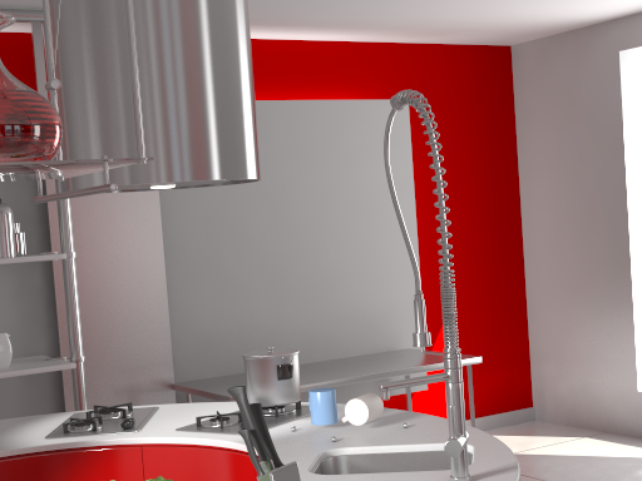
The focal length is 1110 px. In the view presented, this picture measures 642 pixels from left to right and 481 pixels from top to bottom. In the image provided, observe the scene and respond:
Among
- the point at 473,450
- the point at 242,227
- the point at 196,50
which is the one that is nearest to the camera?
the point at 473,450

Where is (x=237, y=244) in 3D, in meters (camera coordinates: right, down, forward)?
(-0.47, 0.03, 6.24)

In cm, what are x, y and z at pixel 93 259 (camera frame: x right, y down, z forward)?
(-117, 10, 575)

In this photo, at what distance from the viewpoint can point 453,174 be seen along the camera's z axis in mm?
7384

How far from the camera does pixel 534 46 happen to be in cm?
745

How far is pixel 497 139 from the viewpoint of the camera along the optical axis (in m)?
7.58

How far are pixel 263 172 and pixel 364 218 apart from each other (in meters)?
0.72

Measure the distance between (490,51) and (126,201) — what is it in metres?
2.97

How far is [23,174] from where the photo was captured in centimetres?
196

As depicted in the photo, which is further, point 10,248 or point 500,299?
point 500,299

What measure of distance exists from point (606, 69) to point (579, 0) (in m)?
0.90

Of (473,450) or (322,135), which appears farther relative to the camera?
(322,135)

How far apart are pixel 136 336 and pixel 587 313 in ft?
9.87

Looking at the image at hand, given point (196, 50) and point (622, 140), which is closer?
point (196, 50)

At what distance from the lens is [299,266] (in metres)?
6.44

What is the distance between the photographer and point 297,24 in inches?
247

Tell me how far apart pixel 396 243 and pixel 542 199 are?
128cm

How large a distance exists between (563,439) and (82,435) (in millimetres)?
4237

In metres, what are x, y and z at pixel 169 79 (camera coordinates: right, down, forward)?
(-0.45, -0.48, 3.35)

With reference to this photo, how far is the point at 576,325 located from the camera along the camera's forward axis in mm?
7275

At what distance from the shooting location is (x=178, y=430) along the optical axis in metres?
3.46

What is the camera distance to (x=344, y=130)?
6612 millimetres

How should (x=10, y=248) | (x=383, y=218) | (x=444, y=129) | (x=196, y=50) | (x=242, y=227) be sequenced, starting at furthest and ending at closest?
(x=444, y=129) → (x=383, y=218) → (x=242, y=227) → (x=10, y=248) → (x=196, y=50)
